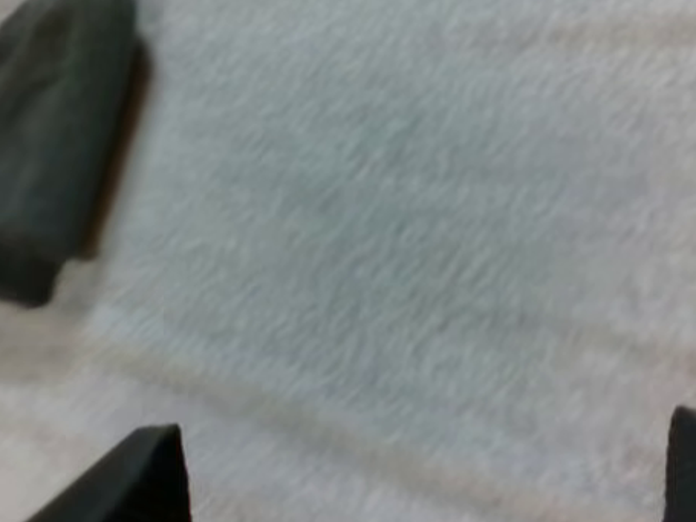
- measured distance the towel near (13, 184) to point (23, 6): 11.2 cm
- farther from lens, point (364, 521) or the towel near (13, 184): the towel near (13, 184)
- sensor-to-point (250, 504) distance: 41.7 cm
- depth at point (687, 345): 33.8 cm
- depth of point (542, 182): 38.7 cm
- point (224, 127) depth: 49.0 cm
